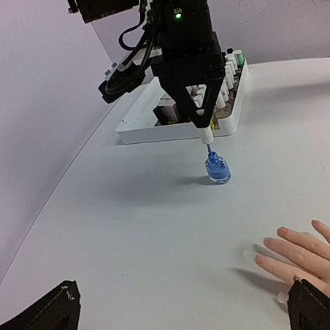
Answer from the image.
At what distance from the camera does the small green light at column 177, row 16 appear? Round it. 0.19m.
Operator question: how far should I jog the arm left/right and up/down to center on the small green light at column 177, row 16? Round it. It needs 0.01m left and 0.13m up.
